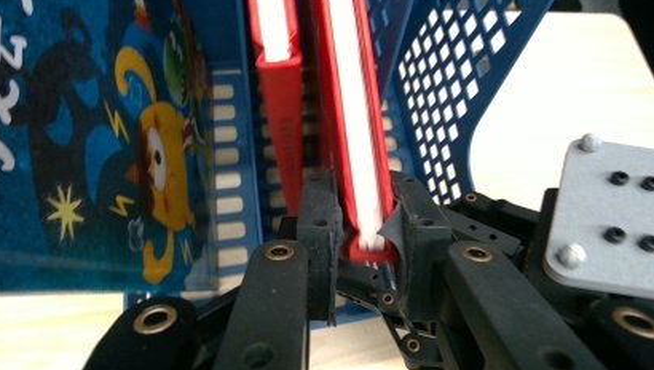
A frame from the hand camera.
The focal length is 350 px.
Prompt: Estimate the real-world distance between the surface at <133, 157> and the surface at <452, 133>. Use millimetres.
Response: Straight line: 254 millimetres.

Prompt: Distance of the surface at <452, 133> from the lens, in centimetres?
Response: Estimated at 31.1 centimetres.

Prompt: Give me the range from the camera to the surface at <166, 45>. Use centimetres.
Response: It's 22.7 centimetres away.

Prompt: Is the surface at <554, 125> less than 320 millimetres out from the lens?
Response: No.

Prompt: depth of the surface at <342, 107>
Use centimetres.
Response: Looks like 9.2 centimetres.

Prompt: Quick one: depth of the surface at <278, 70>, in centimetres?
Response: Maybe 8.8 centimetres.

